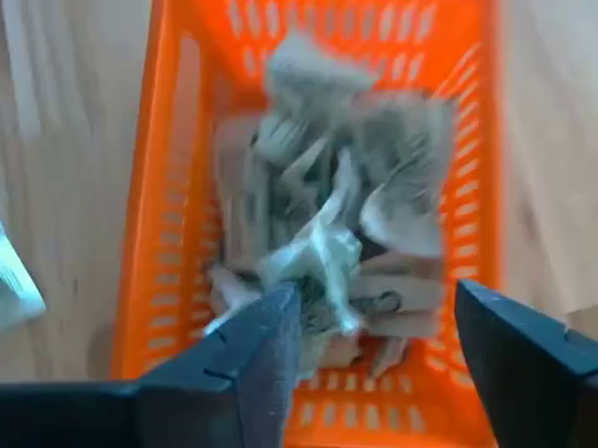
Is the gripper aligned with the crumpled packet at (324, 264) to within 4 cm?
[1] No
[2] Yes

[2]

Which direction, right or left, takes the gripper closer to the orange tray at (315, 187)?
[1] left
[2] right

[1]

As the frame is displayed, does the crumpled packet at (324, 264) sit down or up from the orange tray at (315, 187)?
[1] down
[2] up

[1]

